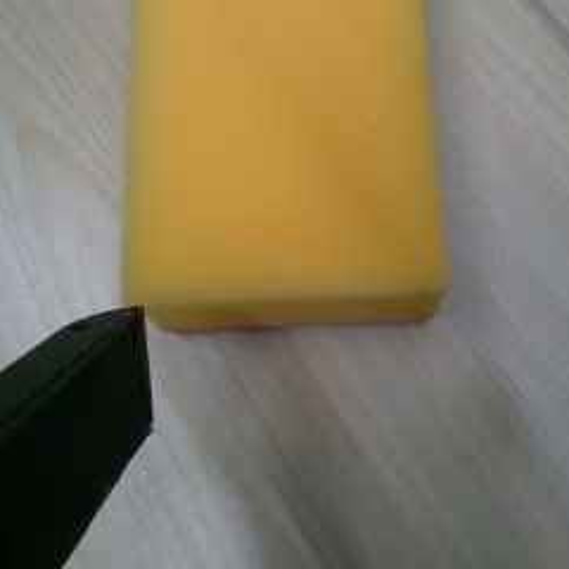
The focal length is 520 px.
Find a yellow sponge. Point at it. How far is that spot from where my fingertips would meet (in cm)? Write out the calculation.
Where the fingertips would meet: at (388, 314), depth ≈ 11.2 cm
Yellow sponge: at (283, 216), depth ≈ 11.0 cm
Ahead = object depth - fingertip depth = 11.0 - 11.2 = -0.2 cm
Right of the fingertips ≈ -2.3 cm
Down from the fingertips ≈ -2.1 cm
Total distance = √(ahead² + right² + down²) = √((-0.2)² + (-2.3)² + (-2.1)²) = 3.1 cm
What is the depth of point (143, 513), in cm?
12.6
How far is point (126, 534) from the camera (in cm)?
12.5
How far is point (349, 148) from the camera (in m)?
0.11
